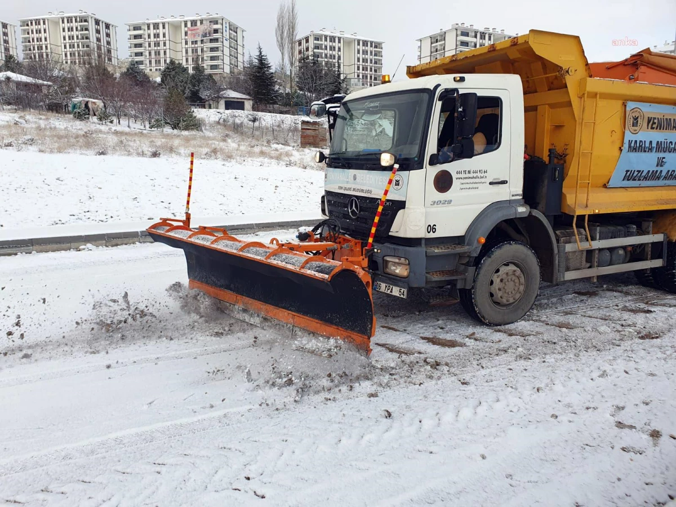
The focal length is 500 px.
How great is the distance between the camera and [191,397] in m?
3.91

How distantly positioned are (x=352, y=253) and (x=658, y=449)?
117 inches

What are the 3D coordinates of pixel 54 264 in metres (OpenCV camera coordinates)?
(-4.59, 0.18, 8.06)

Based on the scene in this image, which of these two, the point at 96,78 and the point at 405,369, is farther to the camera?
the point at 96,78

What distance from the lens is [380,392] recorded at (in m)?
3.99

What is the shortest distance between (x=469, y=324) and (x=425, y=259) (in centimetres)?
127

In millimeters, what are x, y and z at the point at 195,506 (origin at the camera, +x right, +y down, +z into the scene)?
(-768, 1358, 2674)

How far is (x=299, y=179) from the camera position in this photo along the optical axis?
17.4 meters

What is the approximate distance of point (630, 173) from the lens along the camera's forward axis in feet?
20.7

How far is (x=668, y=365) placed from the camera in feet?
14.9

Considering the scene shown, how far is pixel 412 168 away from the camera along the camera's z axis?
4785 mm

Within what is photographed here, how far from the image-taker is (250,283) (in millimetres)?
5402

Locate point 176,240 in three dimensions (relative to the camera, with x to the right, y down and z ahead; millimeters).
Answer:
(-1911, -150, 5891)

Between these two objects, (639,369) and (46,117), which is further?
(46,117)

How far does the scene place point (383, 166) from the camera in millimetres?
4984

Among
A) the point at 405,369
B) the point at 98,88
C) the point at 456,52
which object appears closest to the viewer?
the point at 405,369

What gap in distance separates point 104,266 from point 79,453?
216 inches

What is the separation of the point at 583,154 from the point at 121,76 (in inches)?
1843

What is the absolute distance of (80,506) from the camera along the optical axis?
2682 millimetres

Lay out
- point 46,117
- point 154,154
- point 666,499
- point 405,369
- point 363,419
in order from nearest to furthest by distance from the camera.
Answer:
1. point 666,499
2. point 363,419
3. point 405,369
4. point 154,154
5. point 46,117

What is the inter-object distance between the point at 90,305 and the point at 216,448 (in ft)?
11.5

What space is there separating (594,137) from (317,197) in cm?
1095

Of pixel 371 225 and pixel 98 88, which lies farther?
pixel 98 88
